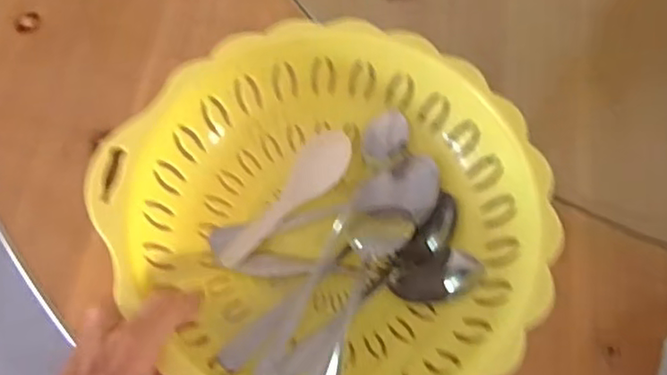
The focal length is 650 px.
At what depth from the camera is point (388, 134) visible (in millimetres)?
425

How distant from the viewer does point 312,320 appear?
40.8 cm

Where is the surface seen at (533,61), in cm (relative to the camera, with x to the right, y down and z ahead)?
(14.5, -9.2, 48.9)

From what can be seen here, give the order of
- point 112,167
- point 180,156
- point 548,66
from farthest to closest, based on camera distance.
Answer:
point 548,66 → point 180,156 → point 112,167

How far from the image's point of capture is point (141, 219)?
1.233 ft

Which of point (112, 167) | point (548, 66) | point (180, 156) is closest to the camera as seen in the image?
point (112, 167)

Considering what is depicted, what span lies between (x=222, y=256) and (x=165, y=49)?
7.05 inches

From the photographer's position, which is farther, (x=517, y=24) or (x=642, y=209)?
(x=517, y=24)

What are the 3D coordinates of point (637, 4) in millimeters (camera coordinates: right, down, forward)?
(228, -138, 511)

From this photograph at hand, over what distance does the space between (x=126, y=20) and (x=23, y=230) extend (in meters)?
0.182

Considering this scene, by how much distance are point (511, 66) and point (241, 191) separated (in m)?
0.217

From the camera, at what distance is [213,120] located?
42.2cm

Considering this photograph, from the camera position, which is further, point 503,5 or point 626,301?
point 503,5

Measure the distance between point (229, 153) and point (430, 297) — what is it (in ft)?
0.529

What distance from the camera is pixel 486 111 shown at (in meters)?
0.404

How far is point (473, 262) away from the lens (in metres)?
0.407

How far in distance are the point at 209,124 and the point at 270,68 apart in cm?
5.5

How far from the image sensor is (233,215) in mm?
429

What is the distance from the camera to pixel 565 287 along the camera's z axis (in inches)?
16.64

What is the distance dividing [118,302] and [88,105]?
0.616ft

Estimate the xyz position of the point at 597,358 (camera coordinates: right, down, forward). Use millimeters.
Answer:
(160, 105, 407)

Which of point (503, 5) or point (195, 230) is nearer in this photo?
point (195, 230)

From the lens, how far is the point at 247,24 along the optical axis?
504 mm
